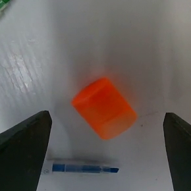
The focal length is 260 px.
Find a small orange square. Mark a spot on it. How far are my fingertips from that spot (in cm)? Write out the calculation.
Where the fingertips would meet: pixel (105, 117), depth ≈ 14.9 cm
Small orange square: pixel (104, 107), depth ≈ 14.7 cm
Ahead = object depth − fingertip depth = 14.7 − 14.9 = -0.2 cm
Right of the fingertips ≈ -0.1 cm
Down from the fingertips ≈ -0.6 cm
Straight-line distance = √(ahead² + right² + down²) = √((-0.2)² + (-0.1)² + (-0.6)²) = 0.6 cm
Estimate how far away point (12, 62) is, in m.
0.143
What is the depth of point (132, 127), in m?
0.168
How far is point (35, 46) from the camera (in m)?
0.139
